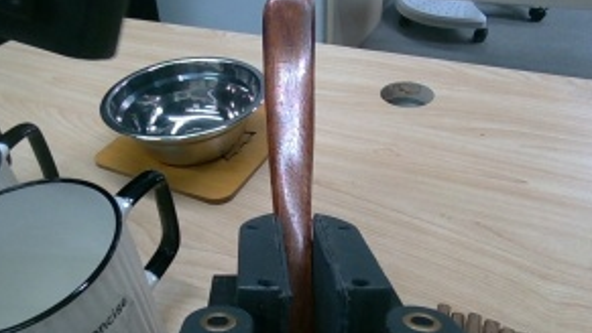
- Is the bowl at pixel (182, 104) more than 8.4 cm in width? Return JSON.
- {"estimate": true}
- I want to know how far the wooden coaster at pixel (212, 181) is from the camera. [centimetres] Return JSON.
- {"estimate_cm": 34.4}
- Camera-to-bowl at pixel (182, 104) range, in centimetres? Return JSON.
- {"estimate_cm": 39.6}
